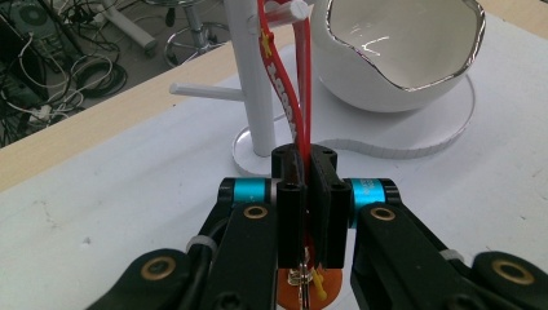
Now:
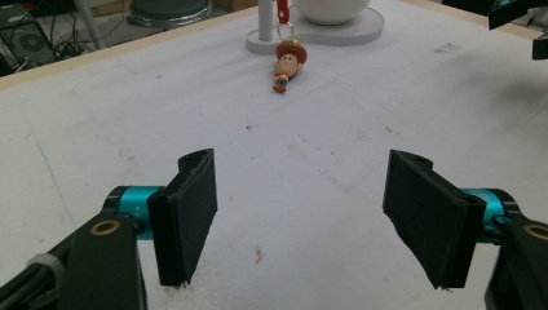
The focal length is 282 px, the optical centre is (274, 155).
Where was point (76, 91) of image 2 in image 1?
out of view
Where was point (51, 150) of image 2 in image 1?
out of view
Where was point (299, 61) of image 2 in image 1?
hidden
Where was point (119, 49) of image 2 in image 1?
[60, 133]
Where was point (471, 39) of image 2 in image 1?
out of view
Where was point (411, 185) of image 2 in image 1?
on the gripper
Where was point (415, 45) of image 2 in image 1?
[528, 161]
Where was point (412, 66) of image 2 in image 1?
[522, 232]
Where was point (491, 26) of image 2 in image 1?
out of view
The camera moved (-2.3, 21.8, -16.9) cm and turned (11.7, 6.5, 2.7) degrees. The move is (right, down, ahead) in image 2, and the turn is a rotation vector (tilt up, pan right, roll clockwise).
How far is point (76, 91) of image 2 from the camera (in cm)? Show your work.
In image 1: out of view, so can't triangulate
Depth by eye ≈ 33.0 cm
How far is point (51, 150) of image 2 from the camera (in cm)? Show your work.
In image 1: out of view, so can't triangulate
Depth by eye ≈ 26.1 cm
